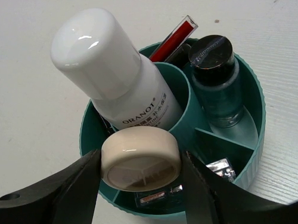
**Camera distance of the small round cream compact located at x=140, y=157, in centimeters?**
12.8 centimeters from the camera.

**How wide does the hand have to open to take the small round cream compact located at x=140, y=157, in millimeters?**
About 44 millimeters across.

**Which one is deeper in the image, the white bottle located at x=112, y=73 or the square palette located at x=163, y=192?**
The square palette, it's more distant.

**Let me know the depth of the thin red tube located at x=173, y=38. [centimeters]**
It's about 18.8 centimeters away.

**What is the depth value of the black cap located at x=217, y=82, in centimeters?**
The camera is 15.8 centimeters from the black cap located at x=217, y=82.

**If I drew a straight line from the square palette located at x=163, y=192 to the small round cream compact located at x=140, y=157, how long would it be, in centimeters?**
I get 5.6 centimeters.

